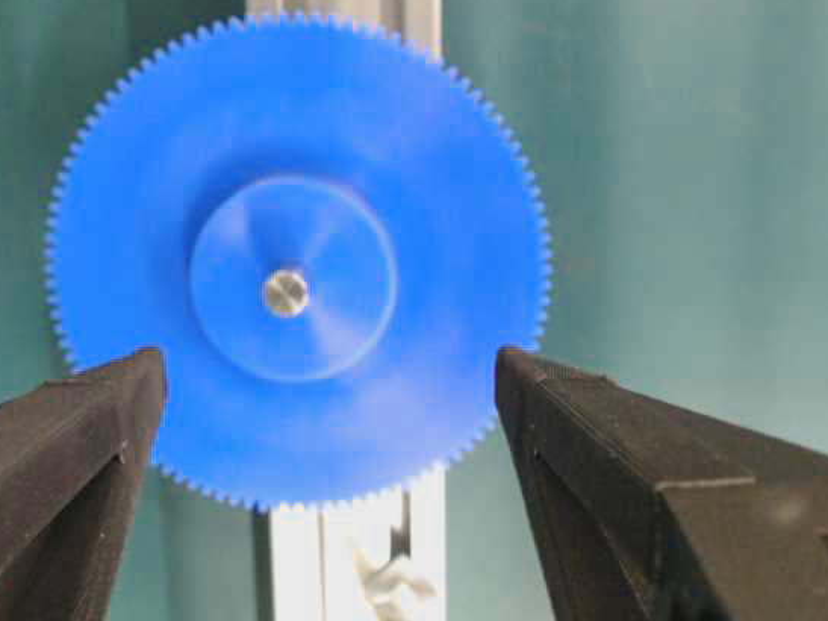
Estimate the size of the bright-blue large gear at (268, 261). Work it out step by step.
True span ≈ 15.1 cm
Opposite edges: (48, 281), (547, 238)
Span in the image = sqrt((547 - 48)^2 + (281 - 238)^2) = 501 px
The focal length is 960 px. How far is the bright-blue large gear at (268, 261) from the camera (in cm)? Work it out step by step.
Distance = focal length * true span / span in the image = 960 * 15.1 / 501 = 28.9 cm
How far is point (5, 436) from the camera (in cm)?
11.6
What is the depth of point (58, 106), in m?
0.331
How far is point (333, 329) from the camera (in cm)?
28.4
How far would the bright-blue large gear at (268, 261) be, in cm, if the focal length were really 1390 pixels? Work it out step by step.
Distance = focal length * true span / span in the image = 1390 * 15.1 / 501 = 41.9 cm
